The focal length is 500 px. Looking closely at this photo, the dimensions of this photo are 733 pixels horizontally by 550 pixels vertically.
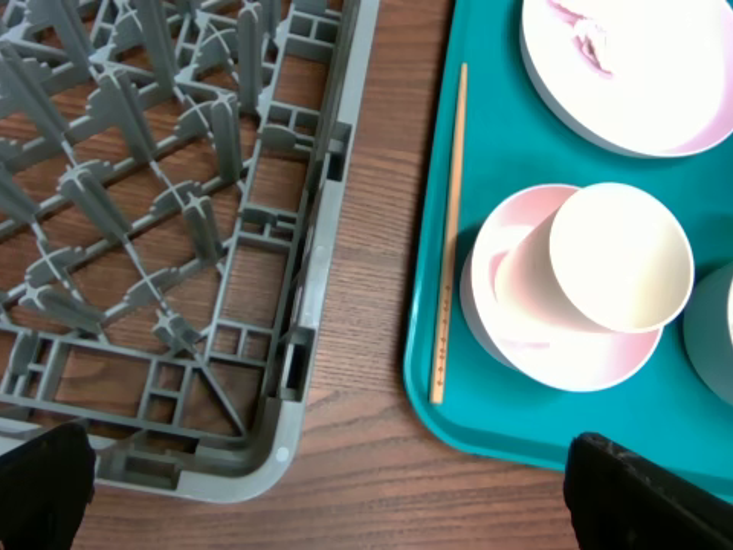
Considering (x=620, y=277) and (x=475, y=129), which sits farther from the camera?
(x=475, y=129)

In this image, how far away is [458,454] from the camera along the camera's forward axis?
302 mm

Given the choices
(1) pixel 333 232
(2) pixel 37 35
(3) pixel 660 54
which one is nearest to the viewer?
(1) pixel 333 232

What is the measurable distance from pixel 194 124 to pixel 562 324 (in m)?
0.233

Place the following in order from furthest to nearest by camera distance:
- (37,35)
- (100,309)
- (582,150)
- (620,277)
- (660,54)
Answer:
(660,54)
(582,150)
(37,35)
(100,309)
(620,277)

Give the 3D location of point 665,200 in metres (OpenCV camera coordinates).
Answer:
(0.218, -0.054, 0.377)

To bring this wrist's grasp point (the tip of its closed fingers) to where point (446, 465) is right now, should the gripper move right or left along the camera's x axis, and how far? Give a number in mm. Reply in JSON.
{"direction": "right", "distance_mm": 55}

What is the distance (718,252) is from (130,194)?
1.340ft

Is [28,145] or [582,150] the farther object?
[582,150]

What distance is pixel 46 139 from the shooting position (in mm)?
271

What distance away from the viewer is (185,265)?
11.34 inches

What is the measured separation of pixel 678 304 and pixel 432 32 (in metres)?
0.250

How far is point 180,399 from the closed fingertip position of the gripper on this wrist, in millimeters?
188

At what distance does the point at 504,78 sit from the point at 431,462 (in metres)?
0.273

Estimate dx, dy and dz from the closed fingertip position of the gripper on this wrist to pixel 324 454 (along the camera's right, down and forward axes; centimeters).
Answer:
(-1.7, 7.0, 19.0)

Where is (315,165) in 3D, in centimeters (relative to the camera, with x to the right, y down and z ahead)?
(-3.0, -6.3, 28.6)

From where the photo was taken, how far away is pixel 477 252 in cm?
29.1

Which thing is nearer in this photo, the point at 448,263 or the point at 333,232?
the point at 333,232

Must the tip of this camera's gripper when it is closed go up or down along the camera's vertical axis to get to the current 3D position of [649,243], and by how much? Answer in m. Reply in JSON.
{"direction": "up", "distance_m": 0.050}

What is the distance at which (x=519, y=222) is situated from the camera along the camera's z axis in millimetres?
303

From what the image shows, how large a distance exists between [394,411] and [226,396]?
0.100 meters

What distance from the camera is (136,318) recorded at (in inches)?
10.70

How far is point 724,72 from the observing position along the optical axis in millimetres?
398

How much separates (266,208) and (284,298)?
2.11 inches

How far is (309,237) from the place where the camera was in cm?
22.6

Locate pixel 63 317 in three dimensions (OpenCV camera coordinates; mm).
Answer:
(-135, 19, 211)

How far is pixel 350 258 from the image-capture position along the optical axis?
315 mm
